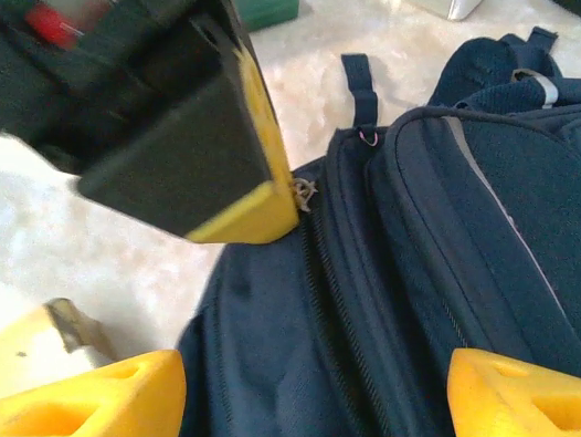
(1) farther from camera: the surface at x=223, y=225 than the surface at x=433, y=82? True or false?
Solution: false
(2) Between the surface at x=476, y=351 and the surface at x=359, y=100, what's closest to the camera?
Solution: the surface at x=476, y=351
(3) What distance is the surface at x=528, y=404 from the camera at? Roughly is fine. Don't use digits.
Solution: seven centimetres
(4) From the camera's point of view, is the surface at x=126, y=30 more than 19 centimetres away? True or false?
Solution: false
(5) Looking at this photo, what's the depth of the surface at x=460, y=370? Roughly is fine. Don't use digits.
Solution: nine centimetres
